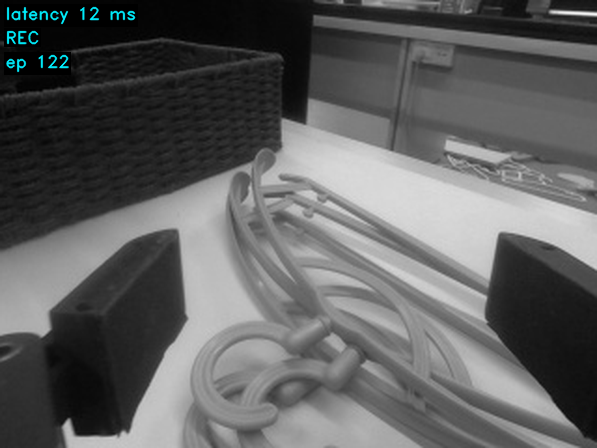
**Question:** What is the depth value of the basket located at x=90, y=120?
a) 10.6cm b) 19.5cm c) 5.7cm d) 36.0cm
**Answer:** d)

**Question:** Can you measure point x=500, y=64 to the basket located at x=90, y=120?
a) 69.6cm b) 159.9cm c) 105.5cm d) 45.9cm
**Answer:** b)

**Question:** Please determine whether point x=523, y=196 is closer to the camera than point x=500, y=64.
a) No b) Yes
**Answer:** b)

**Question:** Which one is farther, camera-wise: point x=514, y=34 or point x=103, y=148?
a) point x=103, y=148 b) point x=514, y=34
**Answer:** b)

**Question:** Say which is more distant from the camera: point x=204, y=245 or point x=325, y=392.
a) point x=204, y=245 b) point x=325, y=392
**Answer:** a)

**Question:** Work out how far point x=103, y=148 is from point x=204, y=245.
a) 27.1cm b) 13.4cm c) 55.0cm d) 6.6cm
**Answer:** b)

